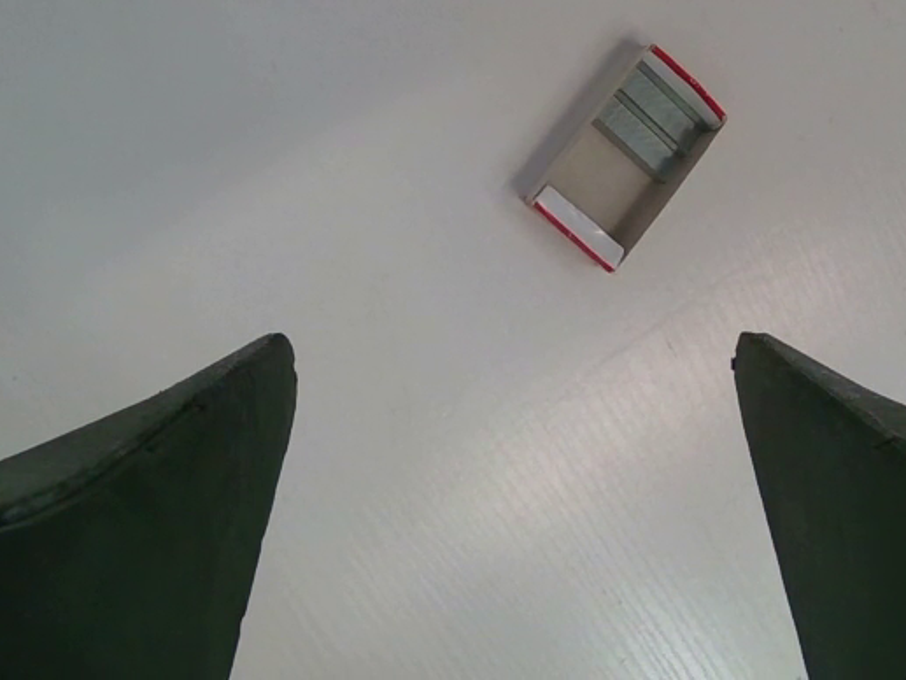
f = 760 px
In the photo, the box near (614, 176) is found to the right of the gripper.
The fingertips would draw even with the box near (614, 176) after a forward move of 106 millimeters.
